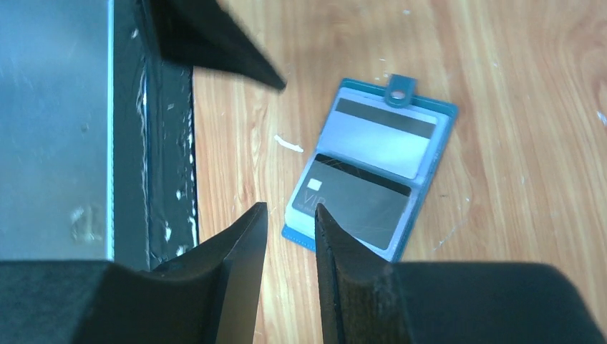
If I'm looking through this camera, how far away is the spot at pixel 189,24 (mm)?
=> Close to 160 mm.
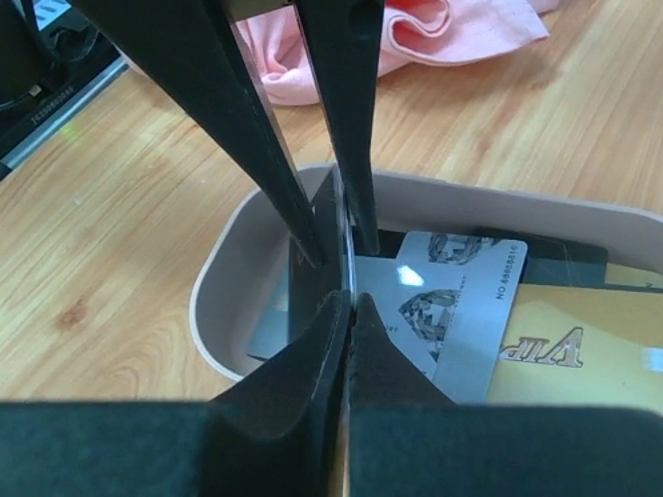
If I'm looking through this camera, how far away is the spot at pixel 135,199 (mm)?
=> Close to 323 mm.
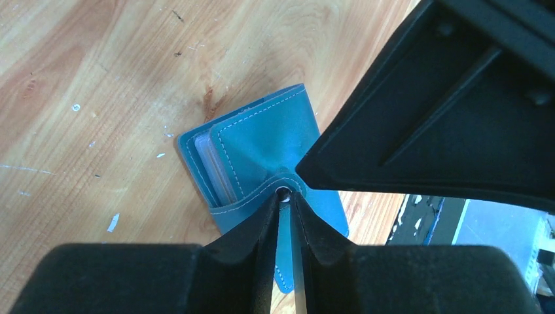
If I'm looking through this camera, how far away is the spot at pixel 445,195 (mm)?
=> Close to 91 mm.
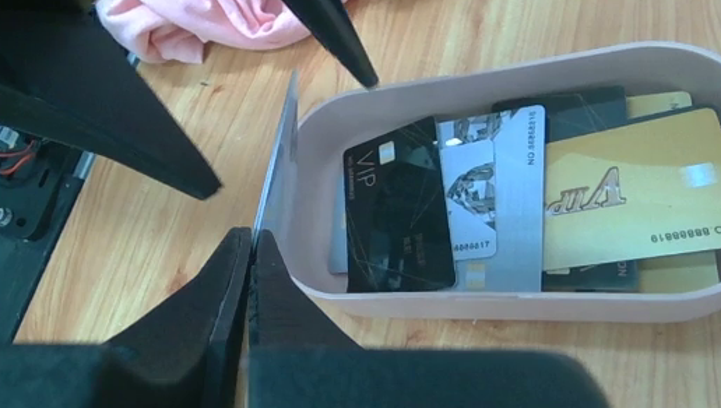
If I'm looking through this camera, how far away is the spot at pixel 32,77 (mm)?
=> Close to 149 mm.
